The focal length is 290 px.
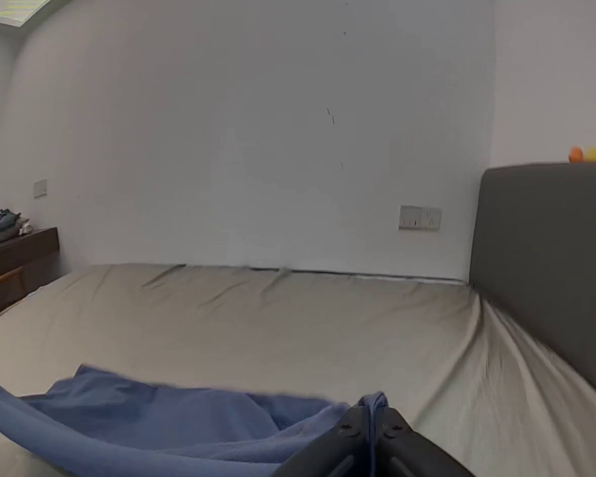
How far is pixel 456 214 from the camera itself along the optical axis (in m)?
1.058

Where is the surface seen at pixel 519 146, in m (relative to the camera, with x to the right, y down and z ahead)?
(0.732, -0.365, 0.777)

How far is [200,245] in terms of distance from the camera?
1252 millimetres

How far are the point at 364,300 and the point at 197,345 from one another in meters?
0.514

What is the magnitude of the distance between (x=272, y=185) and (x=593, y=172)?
1052mm

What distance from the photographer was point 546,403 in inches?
12.55

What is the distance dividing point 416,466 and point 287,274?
3.573ft

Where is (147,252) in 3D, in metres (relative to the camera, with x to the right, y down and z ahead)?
(-0.726, 0.038, 1.301)

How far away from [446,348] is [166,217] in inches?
47.83

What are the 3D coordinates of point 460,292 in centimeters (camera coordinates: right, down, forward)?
(59.8, 18.9, 93.8)

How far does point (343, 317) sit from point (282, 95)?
2.887ft

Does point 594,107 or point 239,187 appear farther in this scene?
point 239,187

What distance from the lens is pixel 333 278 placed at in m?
1.098

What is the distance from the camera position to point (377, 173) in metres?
1.090

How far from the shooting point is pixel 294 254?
119.5 cm

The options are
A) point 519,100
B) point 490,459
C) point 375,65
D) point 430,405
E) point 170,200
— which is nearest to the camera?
point 490,459

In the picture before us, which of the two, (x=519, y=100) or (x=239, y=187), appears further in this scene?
(x=239, y=187)

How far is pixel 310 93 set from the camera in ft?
3.551

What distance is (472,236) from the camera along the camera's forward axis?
1059 mm

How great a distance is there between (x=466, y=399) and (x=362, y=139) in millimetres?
967

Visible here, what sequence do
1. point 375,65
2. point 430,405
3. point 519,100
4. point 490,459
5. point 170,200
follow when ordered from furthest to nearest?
point 170,200 → point 375,65 → point 519,100 → point 430,405 → point 490,459

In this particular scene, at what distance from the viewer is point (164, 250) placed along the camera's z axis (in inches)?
50.53

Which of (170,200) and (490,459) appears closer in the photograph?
(490,459)
